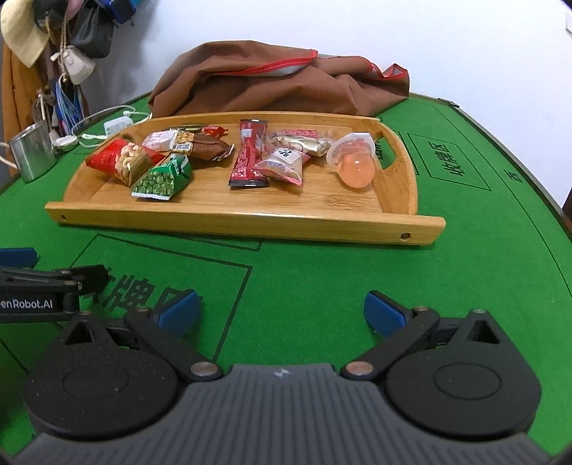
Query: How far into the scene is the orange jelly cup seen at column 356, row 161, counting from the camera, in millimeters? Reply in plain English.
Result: Seen from the camera, the orange jelly cup seen at column 356, row 161 lies at a depth of 224 millimeters.
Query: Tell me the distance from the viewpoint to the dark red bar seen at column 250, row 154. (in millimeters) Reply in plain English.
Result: The dark red bar seen at column 250, row 154 sits 258 millimeters from the camera.
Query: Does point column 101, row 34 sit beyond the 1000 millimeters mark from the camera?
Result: no
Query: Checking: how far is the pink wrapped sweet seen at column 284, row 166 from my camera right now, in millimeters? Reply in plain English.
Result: The pink wrapped sweet seen at column 284, row 166 lies at roughly 227 millimeters from the camera.
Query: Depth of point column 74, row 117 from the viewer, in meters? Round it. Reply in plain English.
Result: The camera is separated from point column 74, row 117 by 0.63 meters.
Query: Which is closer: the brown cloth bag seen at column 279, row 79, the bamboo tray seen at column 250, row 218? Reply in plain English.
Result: Comparing the brown cloth bag seen at column 279, row 79 with the bamboo tray seen at column 250, row 218, the nearer to the camera is the bamboo tray.
